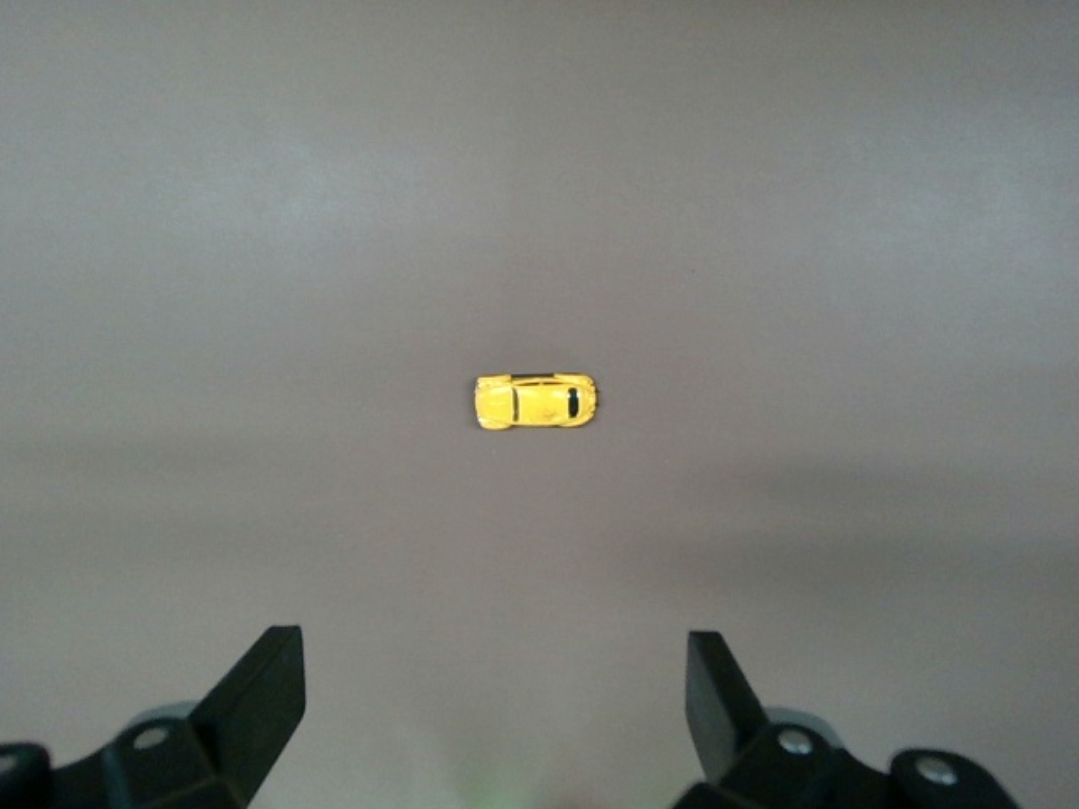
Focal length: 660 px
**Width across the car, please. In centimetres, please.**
4.4cm

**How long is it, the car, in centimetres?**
10.7cm

